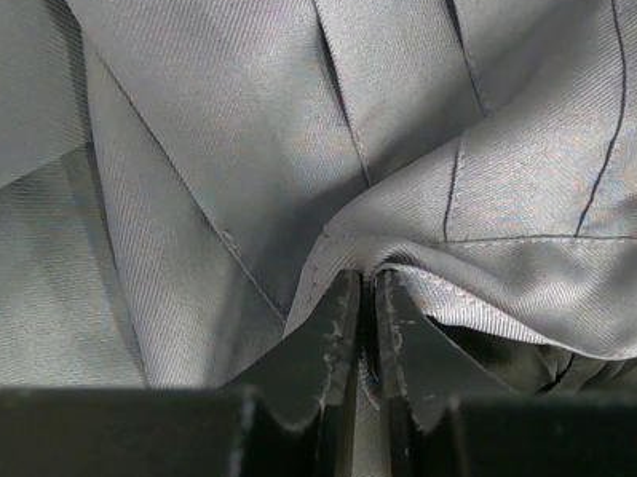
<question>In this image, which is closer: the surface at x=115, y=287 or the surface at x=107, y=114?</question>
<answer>the surface at x=107, y=114</answer>
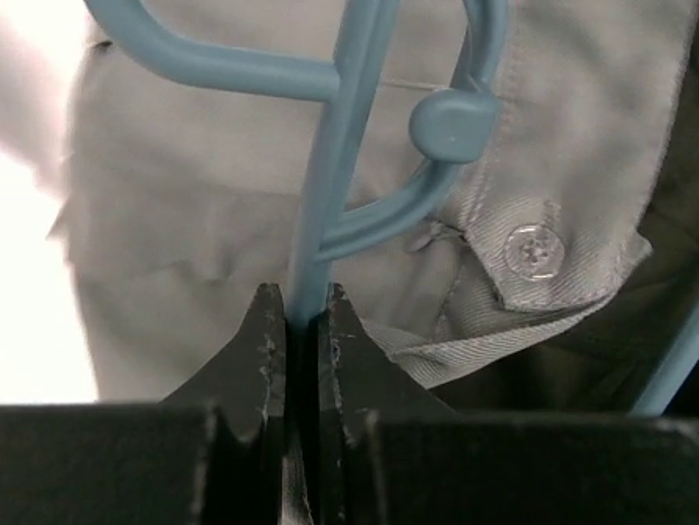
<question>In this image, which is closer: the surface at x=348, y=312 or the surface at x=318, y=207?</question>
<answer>the surface at x=318, y=207</answer>
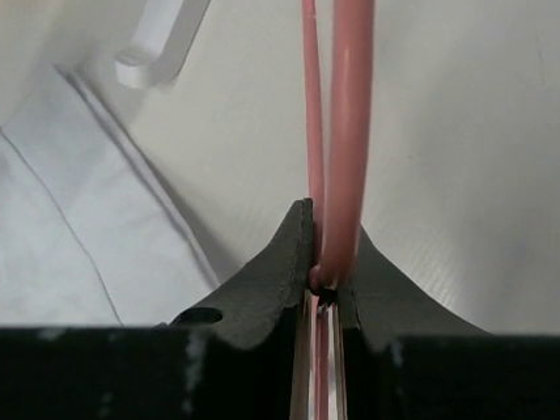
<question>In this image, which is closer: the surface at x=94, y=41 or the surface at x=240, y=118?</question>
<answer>the surface at x=240, y=118</answer>
